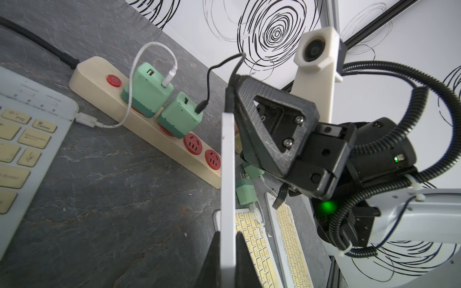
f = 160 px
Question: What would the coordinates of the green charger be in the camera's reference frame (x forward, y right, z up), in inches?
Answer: (7.9, -2.4, 1.3)

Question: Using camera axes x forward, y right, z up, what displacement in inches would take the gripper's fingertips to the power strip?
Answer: (3.3, -6.0, 4.9)

